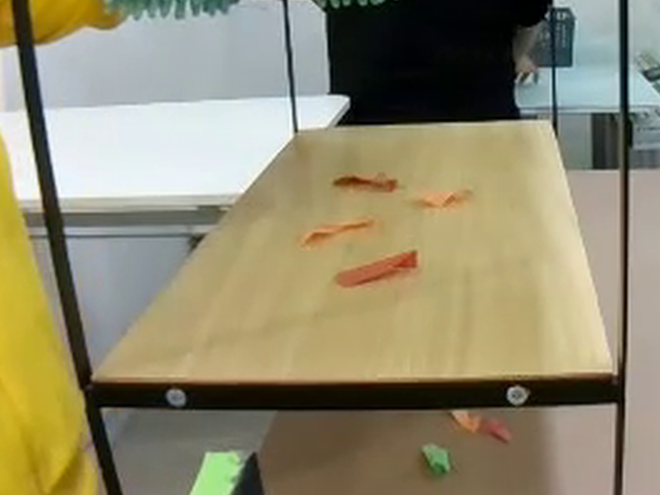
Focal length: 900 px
The depth offset of the point at 328,116 relative to the point at 248,226 is 99.8 centimetres.
The camera is separated from the point at 611,211 by 92.7 centimetres.
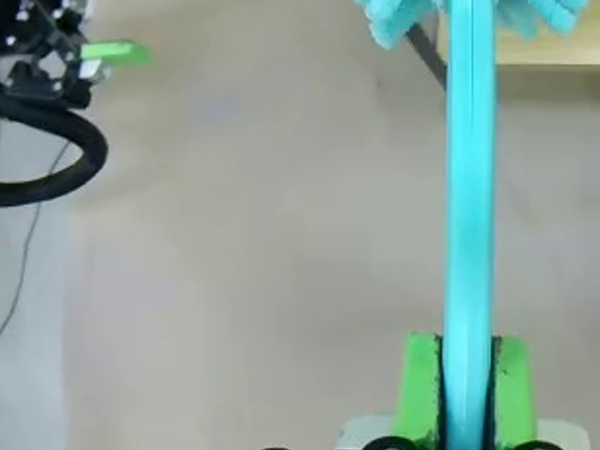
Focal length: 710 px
The camera is separated from the point at 269,318 by 63.6 centimetres.
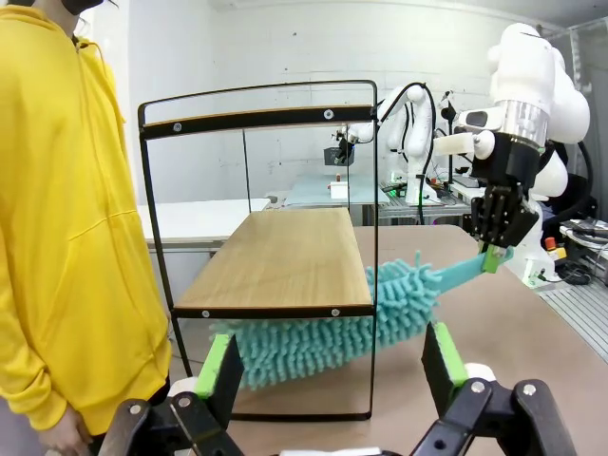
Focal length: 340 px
The camera is separated from the point at 118,209 by 52.3 centimetres.
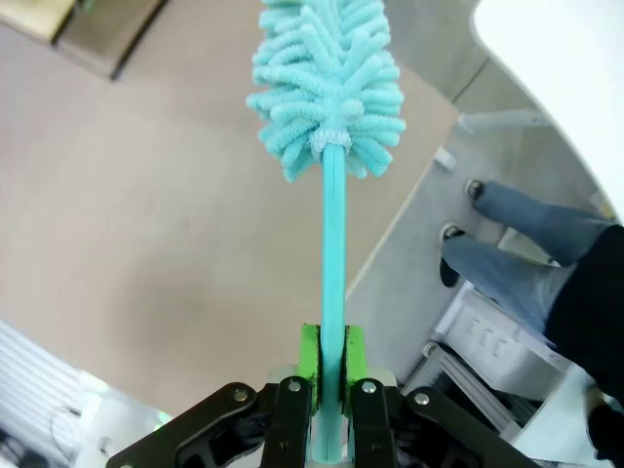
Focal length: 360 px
The camera is separated from the point at 243,317 by 43.3 centimetres.
